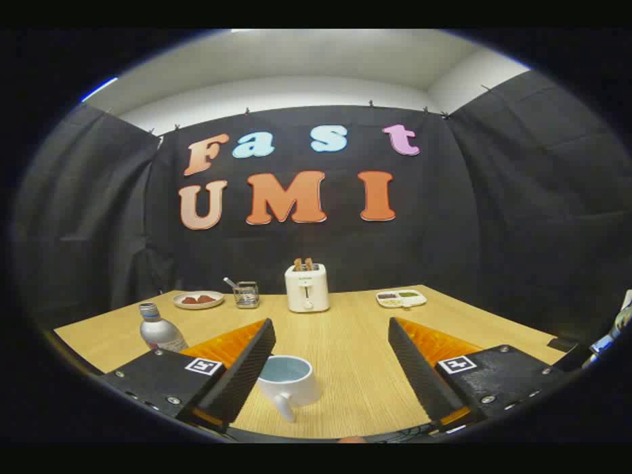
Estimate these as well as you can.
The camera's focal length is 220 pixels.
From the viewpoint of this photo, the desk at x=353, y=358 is 13.4 in away.
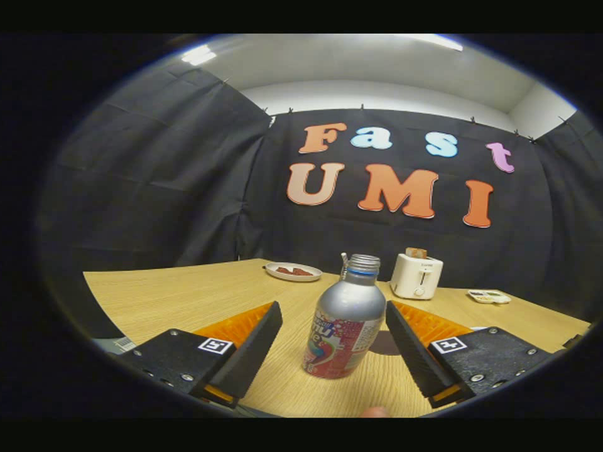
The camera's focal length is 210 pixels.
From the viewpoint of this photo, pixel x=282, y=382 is 6.1 in away.
